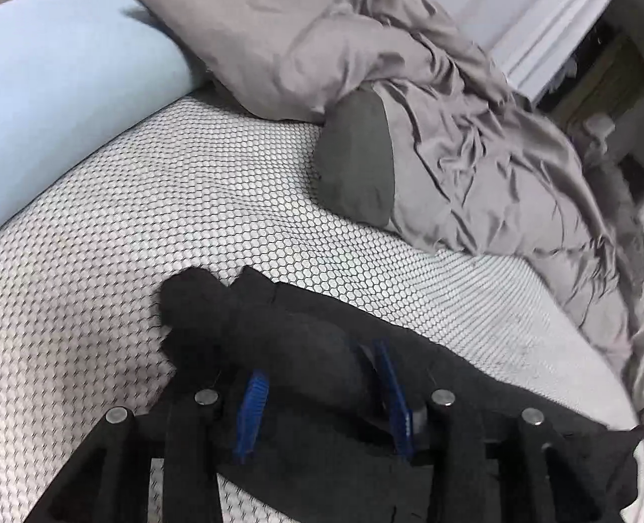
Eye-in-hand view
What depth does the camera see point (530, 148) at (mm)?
Looks like 575 mm.
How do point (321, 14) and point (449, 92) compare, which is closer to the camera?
Going with point (321, 14).
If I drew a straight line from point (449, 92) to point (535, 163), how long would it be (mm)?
That's roughly 269 mm.
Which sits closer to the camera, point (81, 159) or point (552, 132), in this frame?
Point (81, 159) is nearer.
